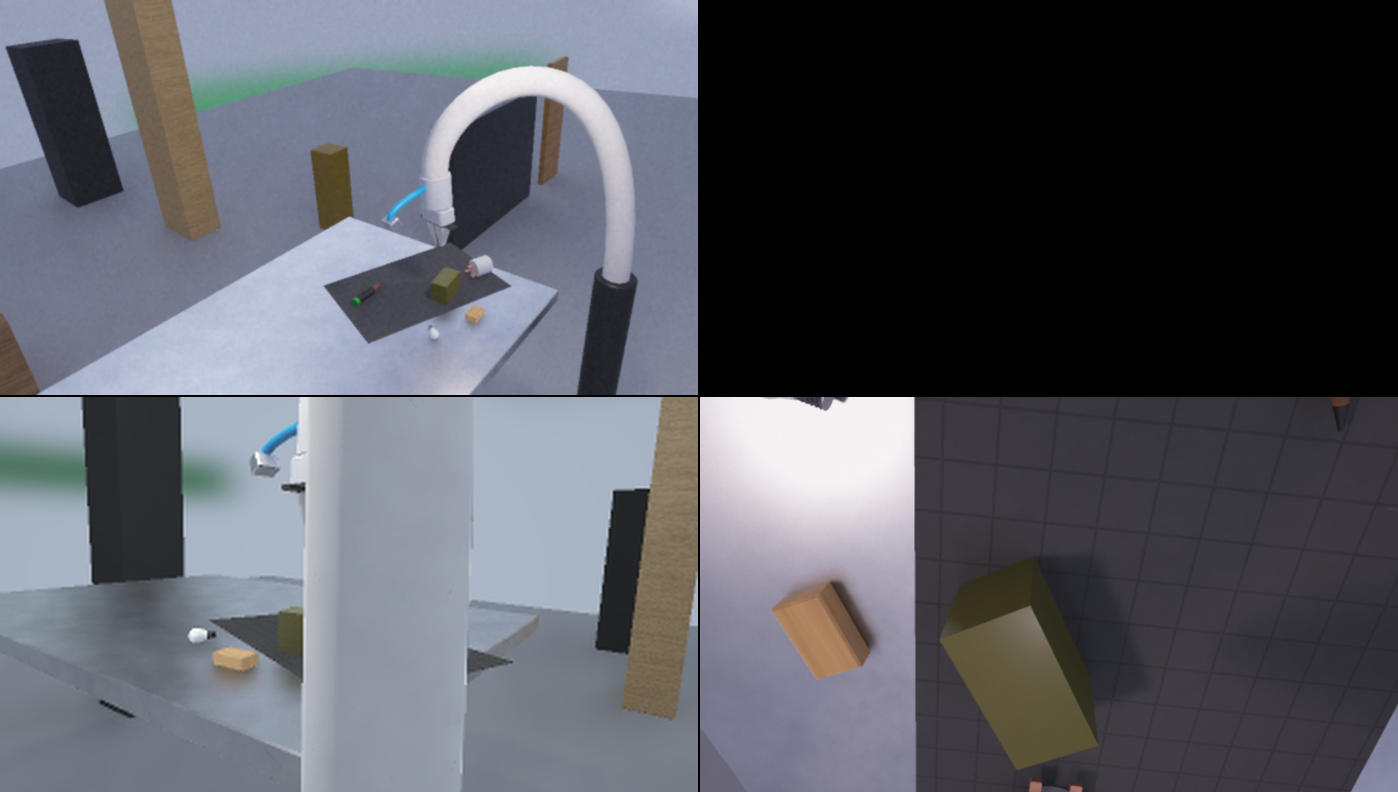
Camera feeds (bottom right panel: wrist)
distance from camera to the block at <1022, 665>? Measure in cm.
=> 20.6
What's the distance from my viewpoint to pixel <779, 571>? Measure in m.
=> 0.244
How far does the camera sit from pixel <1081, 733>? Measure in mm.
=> 221
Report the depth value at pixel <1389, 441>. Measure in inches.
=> 8.6
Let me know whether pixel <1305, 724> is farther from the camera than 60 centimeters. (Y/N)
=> N
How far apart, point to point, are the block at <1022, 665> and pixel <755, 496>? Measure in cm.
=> 14.2
